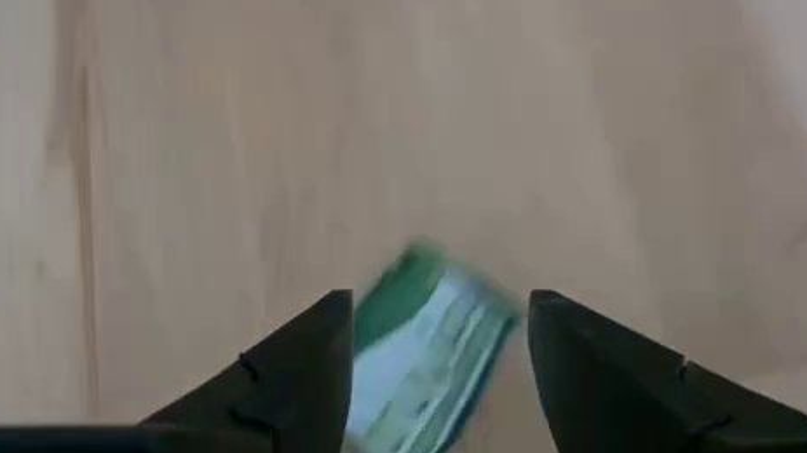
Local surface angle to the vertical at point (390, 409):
87 degrees
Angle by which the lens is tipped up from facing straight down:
15 degrees
